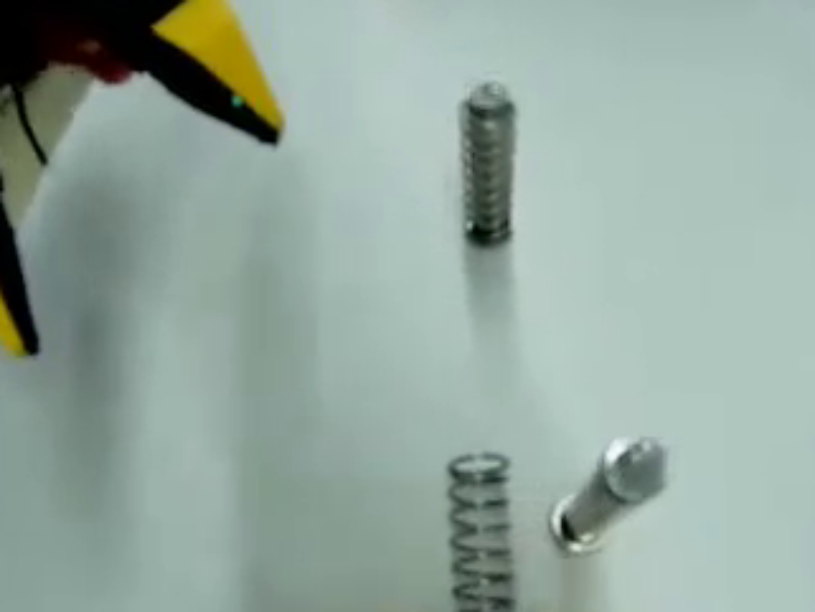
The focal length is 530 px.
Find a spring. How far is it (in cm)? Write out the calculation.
Location: (483, 539)
Edge pixels: (453, 560), (514, 558)
Size in the image = sqrt((514 - 453)^2 + (560 - 558)^2) = 61 px
Physical size: about 1.6 cm
Distance = focal length * physical size / size in the image = 530 * 1.6 / 61 = 13.9 cm
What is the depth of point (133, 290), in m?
0.170
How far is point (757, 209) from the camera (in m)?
0.187
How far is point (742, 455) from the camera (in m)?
0.144
